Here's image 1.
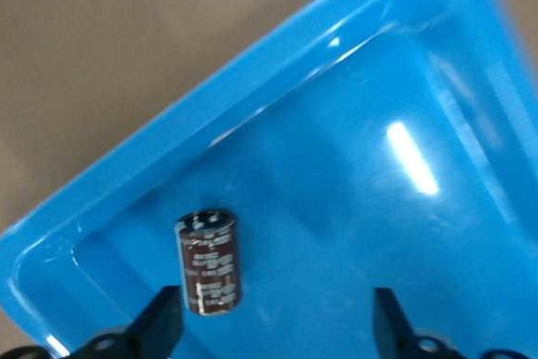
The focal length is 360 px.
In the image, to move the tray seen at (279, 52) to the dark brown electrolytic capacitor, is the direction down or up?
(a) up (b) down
b

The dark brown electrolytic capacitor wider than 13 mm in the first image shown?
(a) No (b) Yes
b

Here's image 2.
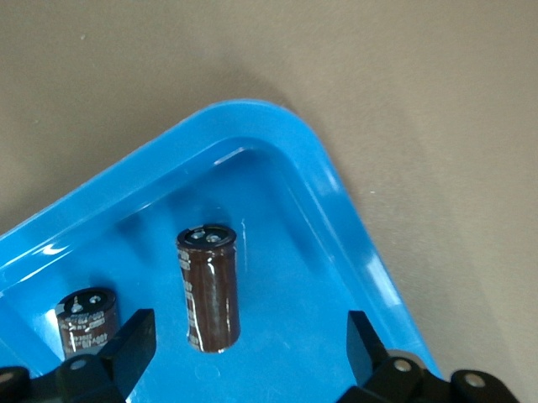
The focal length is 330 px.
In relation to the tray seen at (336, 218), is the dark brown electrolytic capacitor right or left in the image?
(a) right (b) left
b

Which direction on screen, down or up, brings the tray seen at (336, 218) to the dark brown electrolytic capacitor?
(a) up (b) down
b

